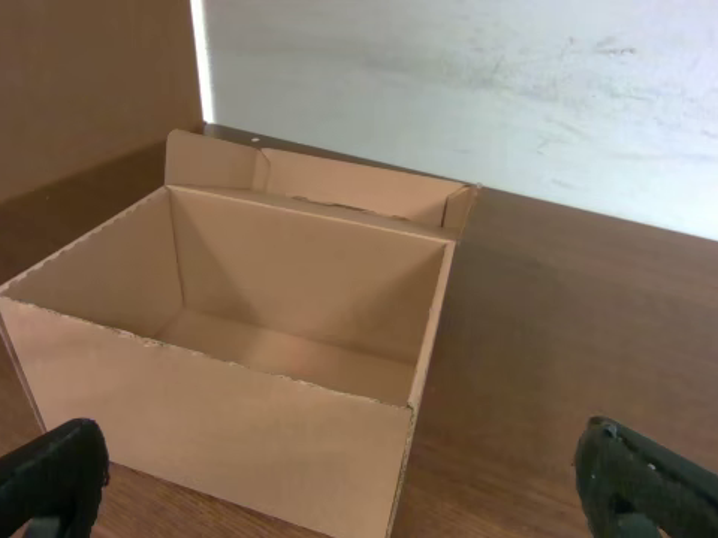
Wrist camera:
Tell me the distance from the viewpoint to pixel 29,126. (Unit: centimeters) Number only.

49.9

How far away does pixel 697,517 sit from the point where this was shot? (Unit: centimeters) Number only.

6.5

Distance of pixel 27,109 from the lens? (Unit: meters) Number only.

0.494

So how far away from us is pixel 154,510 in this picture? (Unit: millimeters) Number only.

234

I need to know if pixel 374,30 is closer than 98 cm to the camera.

yes

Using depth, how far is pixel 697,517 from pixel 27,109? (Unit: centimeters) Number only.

61.3

